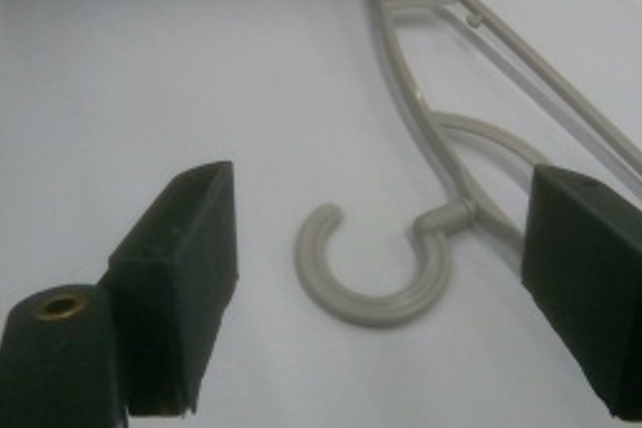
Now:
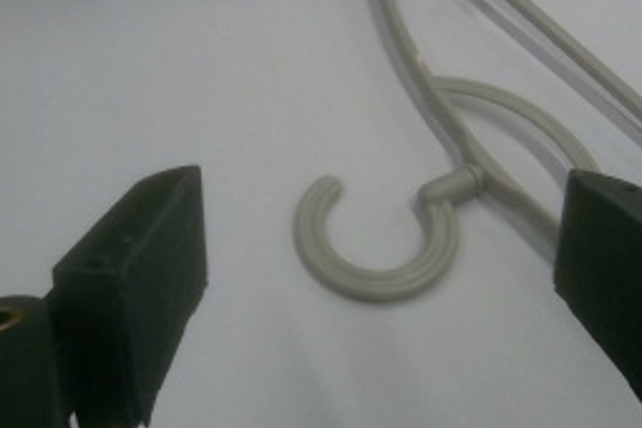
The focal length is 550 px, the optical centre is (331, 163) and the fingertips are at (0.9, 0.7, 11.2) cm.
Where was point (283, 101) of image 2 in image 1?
[287, 131]
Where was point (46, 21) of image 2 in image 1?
[64, 44]
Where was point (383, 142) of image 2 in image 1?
[382, 173]
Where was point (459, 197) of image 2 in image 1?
[452, 228]
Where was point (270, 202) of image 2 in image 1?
[273, 228]
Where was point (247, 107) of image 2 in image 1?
[253, 134]
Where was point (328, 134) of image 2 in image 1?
[330, 164]
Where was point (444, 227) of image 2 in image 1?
[437, 257]
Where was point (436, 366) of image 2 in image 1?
[427, 388]
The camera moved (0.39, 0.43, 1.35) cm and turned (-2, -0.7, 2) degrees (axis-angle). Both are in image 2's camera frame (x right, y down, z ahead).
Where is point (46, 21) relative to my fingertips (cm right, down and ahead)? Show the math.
Same point in image 1: (64, 44)
Lens distortion: small
Without the rotation = (64, 44) rotated by (2, 0.7, -2) degrees = (66, 34)
Shift in x = 66 − 46 = 20 px
Pixels from centre = 66 − 331 = -265 px
Depth = (focal length × move right − pixels from centre × move ahead) ÷ shift = (550 × 0.39 − (-265) × 1.35) ÷ 20 = (214.5 − (-357.75)) ÷ 20 = 572.25 ÷ 20 = 28.6 cm
Right of the camera = (x − centre x) × depth ÷ focal length = (46 − 331) × 28.6 ÷ 550 = -14.8 cm
Down from the camera = (y − centre y) × depth ÷ focal length = (21 − 163) × 28.6 ÷ 550 = -7.4 cm
From the fingertips = (right, down, depth) − fingertips = (-14.8, -7.4, 28.6) − (0.9, 0.7, 11.2) = (-15.7, -8.1, 17.4) cm
Would the fingertips close on that exact spot? no
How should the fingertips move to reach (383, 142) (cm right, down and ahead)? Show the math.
Same point in image 1: (382, 173)
Lens distortion: small
Without the rotation = (382, 173) rotated by (2, 0.7, -2) degrees = (389, 152)
Shift in y = 152 − 142 = 10 px
Pixels from centre = 152 − 163 = -11 px
Depth = (focal length × move down − pixels from centre × move ahead) ÷ shift = (550 × 0.43 − (-11) × 1.35) ÷ 10 = (236.5 − (-14.85)) ÷ 10 = 251.35 ÷ 10 = 25.1 cm
Right of the camera = (x − centre x) × depth ÷ focal length = (383 − 331) × 25.1 ÷ 550 = 2.4 cm
Down from the camera = (y − centre y) × depth ÷ focal length = (142 − 163) × 25.1 ÷ 550 = -1.0 cm
From the fingertips = (right, down, depth) − fingertips = (2.4, -1.0, 25.1) − (0.9, 0.7, 11.2) = (1.5, -1.7, 13.9) cm
Would the fingertips close on that exact spot? no
